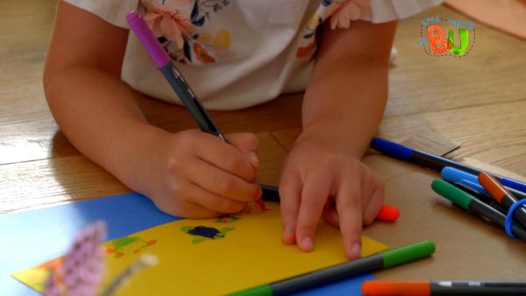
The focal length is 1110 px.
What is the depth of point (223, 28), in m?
0.945
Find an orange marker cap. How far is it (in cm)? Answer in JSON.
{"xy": [492, 186], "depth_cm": 75.8}
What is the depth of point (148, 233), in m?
0.737
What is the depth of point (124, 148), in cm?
80.3
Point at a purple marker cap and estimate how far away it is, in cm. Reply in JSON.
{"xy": [147, 38], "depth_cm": 75.8}
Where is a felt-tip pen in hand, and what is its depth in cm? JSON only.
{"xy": [182, 86], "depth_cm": 77.3}
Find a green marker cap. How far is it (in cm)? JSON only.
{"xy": [408, 253], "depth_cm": 70.0}
